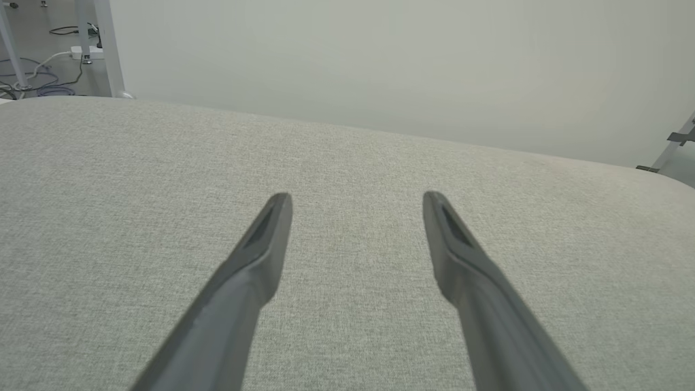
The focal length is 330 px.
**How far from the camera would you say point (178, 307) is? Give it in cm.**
19.9 centimetres

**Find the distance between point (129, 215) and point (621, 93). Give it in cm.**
84.7 centimetres

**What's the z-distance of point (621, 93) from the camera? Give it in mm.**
643 millimetres

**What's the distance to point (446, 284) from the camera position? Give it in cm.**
8.4 centimetres

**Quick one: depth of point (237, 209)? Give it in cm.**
27.0 centimetres

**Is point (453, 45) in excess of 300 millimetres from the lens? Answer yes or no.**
yes

